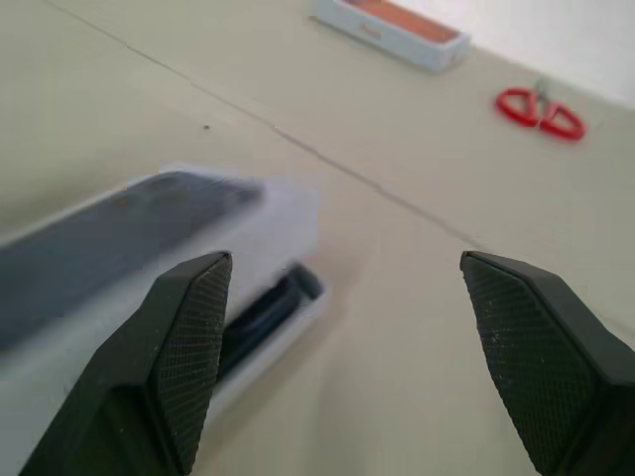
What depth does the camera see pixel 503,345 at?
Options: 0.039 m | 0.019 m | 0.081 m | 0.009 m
0.081 m
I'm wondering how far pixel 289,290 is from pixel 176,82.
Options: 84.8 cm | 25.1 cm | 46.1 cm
25.1 cm
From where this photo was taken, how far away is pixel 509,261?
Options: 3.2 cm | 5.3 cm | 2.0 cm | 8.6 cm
8.6 cm
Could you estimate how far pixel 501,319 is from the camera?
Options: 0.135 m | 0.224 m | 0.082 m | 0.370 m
0.082 m
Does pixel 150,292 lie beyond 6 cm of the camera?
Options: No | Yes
Yes
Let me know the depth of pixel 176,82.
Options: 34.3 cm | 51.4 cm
34.3 cm
